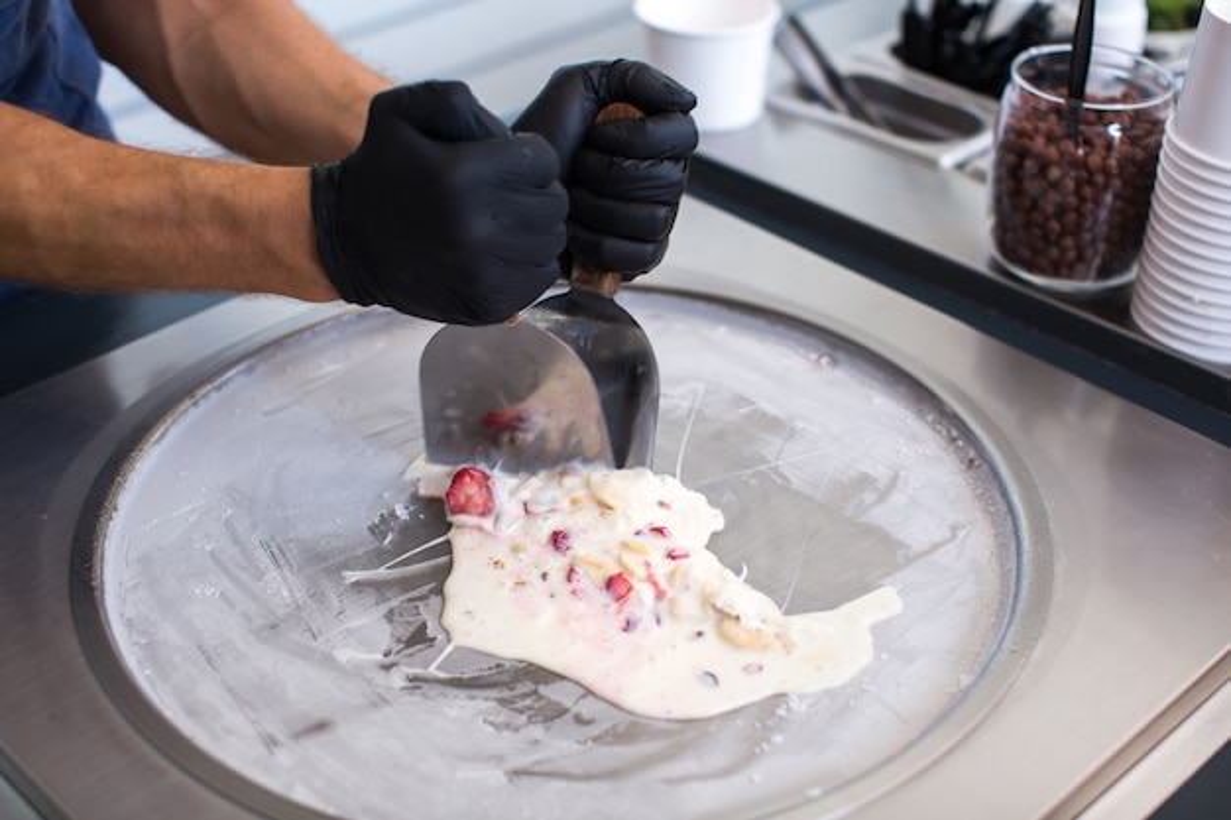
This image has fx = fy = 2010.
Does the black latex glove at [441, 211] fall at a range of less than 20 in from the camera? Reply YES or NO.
NO

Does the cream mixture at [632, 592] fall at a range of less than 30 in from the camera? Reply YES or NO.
NO

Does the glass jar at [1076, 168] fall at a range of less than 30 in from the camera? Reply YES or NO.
NO

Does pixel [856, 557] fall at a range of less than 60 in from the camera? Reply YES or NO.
YES

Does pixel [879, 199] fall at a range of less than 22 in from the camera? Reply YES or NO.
NO

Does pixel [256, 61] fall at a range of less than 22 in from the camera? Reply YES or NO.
NO

